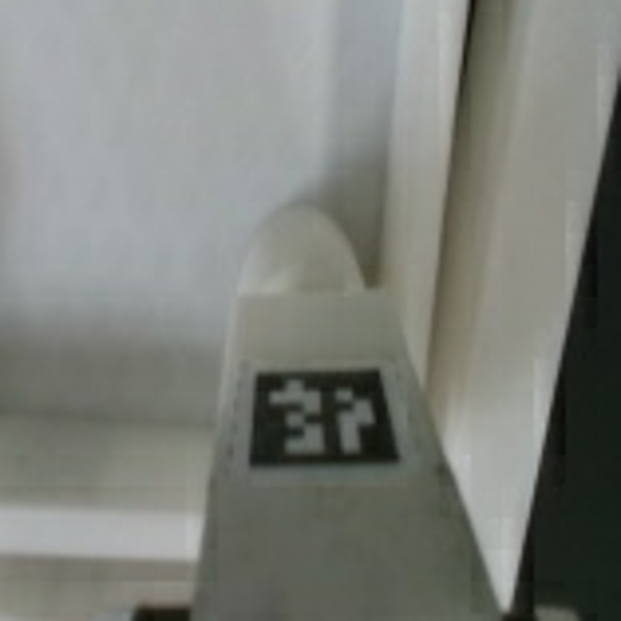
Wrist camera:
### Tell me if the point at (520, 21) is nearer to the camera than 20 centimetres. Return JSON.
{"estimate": true}

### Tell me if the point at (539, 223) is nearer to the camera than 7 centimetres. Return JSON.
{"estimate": false}

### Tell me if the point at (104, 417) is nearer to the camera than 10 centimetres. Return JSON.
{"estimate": false}

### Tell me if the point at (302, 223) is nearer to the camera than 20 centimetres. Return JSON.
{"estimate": true}

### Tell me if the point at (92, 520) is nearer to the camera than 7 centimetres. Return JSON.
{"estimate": false}

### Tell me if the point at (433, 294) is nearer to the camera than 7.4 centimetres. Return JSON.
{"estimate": false}

